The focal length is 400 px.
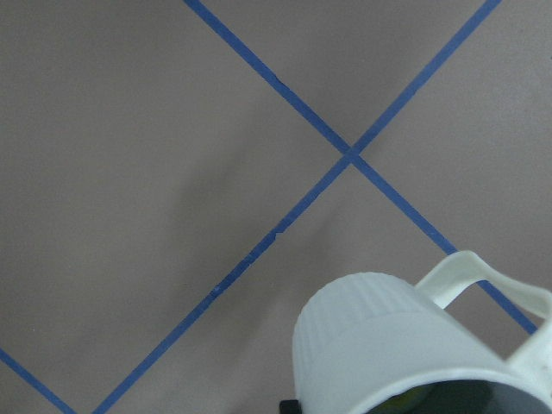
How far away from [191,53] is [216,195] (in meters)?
0.132

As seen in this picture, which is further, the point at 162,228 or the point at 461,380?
the point at 162,228

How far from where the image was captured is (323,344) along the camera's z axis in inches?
5.82

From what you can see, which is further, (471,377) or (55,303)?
(55,303)

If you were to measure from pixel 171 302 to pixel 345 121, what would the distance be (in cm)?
24.5

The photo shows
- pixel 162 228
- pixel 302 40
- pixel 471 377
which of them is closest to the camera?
pixel 471 377

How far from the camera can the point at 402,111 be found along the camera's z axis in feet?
1.210

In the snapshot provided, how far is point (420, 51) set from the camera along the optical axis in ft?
1.184

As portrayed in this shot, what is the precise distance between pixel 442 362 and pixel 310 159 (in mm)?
267

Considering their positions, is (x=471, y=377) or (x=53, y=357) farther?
(x=53, y=357)

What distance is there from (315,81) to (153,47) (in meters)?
0.152

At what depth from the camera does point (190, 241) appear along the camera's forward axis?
1.285 feet

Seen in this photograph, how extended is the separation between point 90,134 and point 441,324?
346 mm

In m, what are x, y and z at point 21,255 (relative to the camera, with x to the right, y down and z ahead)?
(-0.254, 0.046, 0.399)

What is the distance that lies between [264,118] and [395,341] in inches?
10.92

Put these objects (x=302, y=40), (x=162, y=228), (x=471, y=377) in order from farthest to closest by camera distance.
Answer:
(x=162, y=228) → (x=302, y=40) → (x=471, y=377)

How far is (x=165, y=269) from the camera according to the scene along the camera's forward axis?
396mm

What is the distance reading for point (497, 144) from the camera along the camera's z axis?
37.0 cm

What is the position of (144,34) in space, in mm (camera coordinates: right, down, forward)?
(-120, -160, 366)

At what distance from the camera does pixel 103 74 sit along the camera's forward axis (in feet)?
1.221

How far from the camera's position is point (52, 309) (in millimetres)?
406

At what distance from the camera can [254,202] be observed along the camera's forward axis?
0.384m

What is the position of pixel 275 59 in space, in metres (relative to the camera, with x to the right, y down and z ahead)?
(-0.001, -0.137, 0.366)
